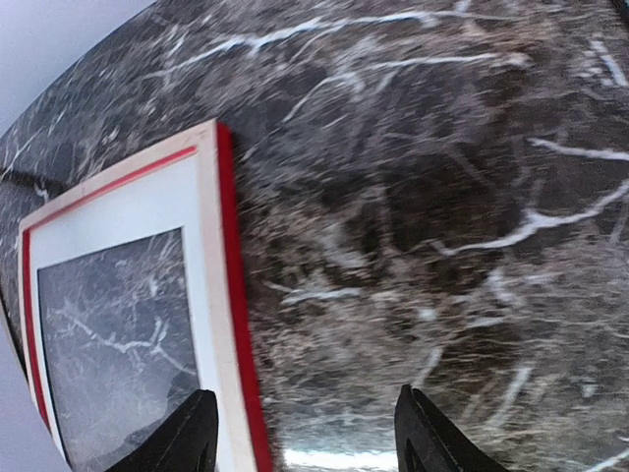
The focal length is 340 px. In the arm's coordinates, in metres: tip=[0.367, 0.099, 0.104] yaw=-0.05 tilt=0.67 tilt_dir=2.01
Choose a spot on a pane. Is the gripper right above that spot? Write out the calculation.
Pane: pixel (119, 349)
Going straight down, the gripper lands at: (366, 349)
Error right in the image ≈ -0.212 m
Error up in the image ≈ -0.024 m
Image right, in the arm's axes = (cos(yaw), sin(yaw)) = (cos(-0.05), sin(-0.05)) = (0.999, -0.050)
Image up, in the arm's axes = (-sin(yaw), cos(yaw)) = (0.050, 0.999)
Move = error right · image right + error up · image up = -0.212 · (0.999, -0.050) + (-0.024) · (0.050, 0.999) = (-0.213, -0.013) m
New position = tip + move = (0.367, 0.099) + (-0.213, -0.013) = (0.154, 0.086) m
Length of the move = √((-0.213)² + (-0.013)²) = 0.213 m
Lined up (within 0.02 m)? 0.213 ≥ 0.02, so no
